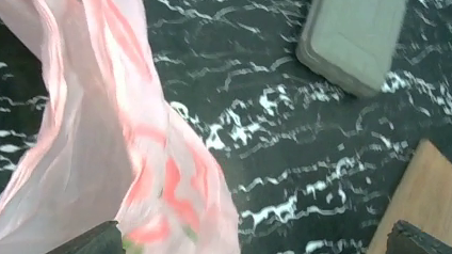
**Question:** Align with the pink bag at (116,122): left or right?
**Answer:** left

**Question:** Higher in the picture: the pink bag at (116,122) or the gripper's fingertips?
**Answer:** The pink bag at (116,122).

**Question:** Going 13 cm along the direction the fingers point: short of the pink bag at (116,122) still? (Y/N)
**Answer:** N.

